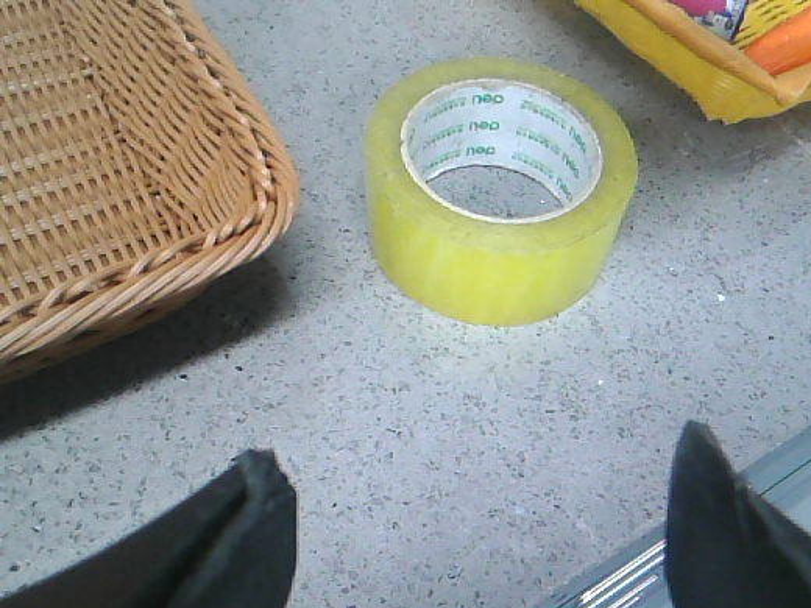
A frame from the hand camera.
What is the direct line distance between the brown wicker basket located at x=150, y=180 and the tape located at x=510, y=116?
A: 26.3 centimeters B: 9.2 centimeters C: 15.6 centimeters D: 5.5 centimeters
C

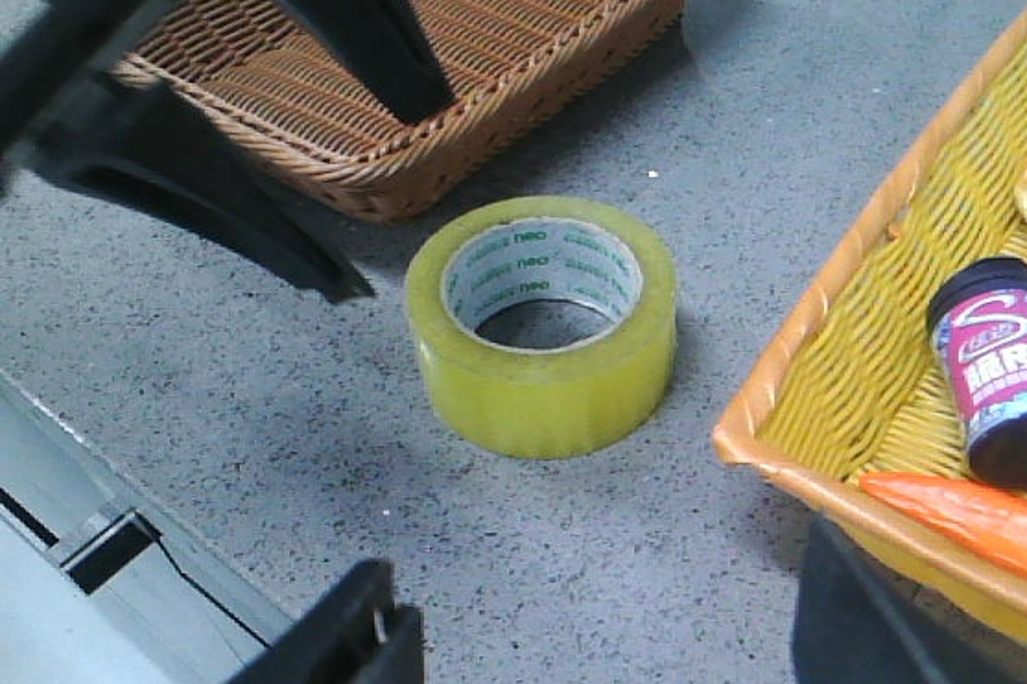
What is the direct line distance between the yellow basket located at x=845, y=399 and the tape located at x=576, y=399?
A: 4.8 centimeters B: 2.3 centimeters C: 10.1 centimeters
C

